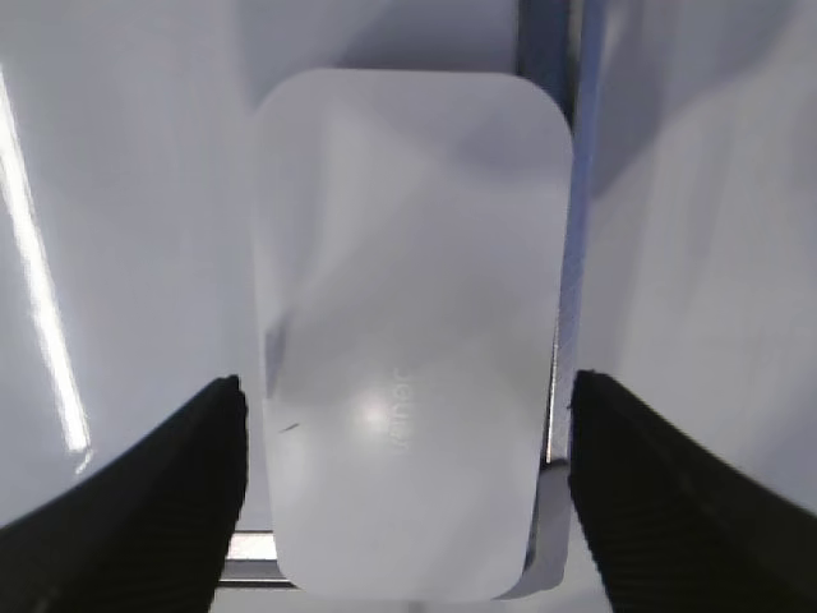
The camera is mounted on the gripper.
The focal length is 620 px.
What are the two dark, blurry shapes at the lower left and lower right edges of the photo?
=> the gripper's fingers
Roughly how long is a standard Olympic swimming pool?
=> 50 metres
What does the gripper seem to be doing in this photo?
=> reaching to grasp a white object
In the gripper's frame, what is the left/right and up/down move toward the spot @ (409, 321)? Answer in a sentence.
=> That's 0.1 cm to the right and 1.3 cm up.
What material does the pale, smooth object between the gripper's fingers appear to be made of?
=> white plastic
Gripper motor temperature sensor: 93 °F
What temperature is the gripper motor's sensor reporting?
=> 93 °F
